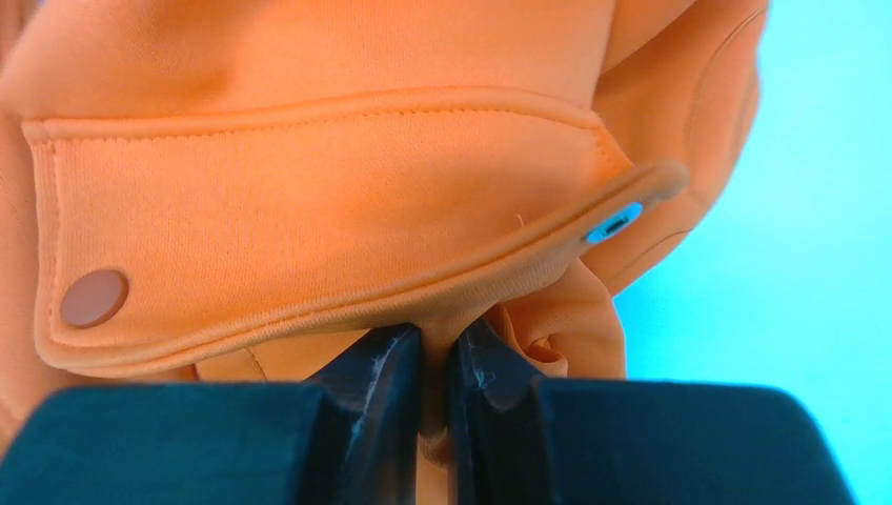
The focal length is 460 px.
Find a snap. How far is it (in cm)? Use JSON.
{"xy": [93, 298], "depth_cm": 11.3}
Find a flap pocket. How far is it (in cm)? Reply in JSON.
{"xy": [316, 221], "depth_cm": 11.2}
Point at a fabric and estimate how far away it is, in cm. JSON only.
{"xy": [437, 368], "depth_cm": 11.1}
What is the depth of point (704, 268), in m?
0.222
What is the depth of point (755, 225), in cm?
22.2
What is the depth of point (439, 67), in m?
0.115
